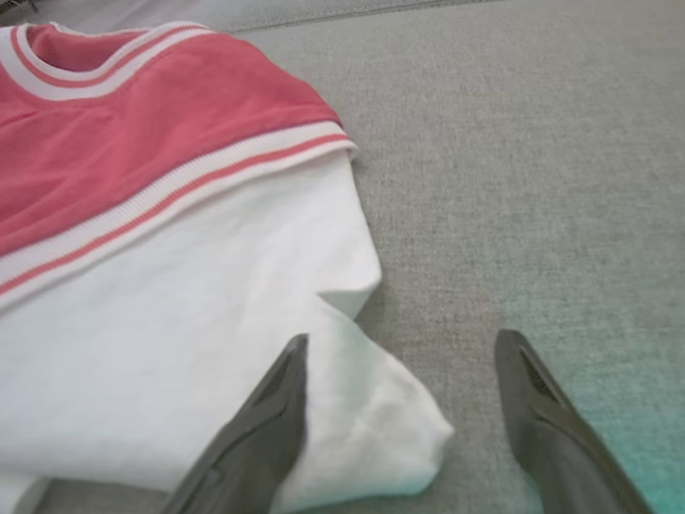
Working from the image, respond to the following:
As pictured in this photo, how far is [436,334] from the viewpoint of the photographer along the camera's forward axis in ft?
0.333

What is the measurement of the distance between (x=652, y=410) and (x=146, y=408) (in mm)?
106

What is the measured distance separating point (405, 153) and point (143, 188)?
0.083 m

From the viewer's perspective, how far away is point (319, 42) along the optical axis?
254 mm

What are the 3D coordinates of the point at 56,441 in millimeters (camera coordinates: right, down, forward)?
(-59, 38, 94)

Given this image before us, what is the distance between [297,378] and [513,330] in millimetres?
48

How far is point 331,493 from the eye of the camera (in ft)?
0.261

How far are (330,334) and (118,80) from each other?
0.507 ft

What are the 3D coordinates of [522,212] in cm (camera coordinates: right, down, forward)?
(5.1, -1.3, 12.3)

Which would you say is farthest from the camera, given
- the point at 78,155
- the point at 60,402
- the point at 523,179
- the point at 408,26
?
the point at 408,26

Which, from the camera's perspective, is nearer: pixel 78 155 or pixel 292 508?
pixel 292 508

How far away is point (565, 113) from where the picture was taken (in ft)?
0.506

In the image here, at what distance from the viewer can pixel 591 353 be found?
0.294 feet

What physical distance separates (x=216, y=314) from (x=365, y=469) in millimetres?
54

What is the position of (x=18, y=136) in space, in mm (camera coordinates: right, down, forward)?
(-124, -45, 188)

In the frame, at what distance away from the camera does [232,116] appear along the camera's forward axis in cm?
16.0

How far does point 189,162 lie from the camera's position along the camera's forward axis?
147 millimetres

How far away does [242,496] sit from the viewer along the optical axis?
6.9cm

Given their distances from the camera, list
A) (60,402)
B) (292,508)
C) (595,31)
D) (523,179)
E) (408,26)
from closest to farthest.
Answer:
1. (292,508)
2. (60,402)
3. (523,179)
4. (595,31)
5. (408,26)

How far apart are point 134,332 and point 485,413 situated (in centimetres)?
8.4

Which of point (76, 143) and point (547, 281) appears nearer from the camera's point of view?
point (547, 281)

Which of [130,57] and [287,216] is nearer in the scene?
[287,216]

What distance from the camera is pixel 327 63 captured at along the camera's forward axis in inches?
8.80
